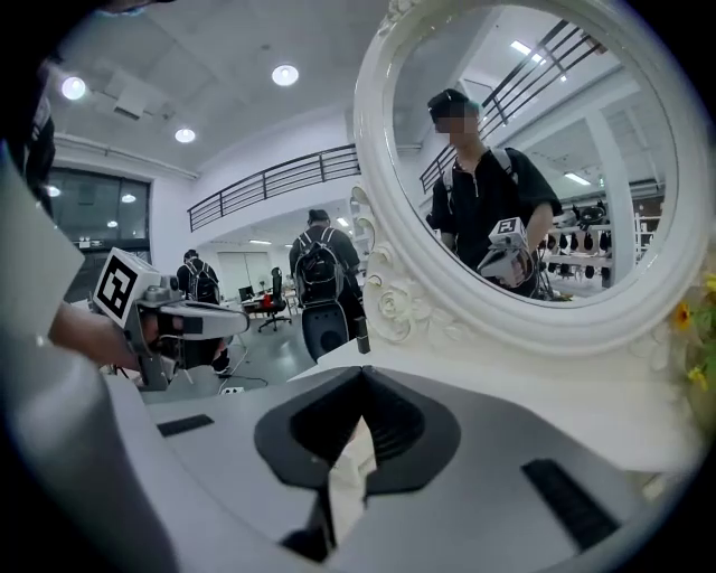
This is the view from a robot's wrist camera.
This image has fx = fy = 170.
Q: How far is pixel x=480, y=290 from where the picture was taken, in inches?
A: Depth: 7.6 inches.
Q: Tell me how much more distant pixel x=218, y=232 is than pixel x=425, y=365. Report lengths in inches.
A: 134.2 inches behind.
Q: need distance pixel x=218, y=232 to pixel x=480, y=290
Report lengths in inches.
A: Estimated: 218.7 inches.
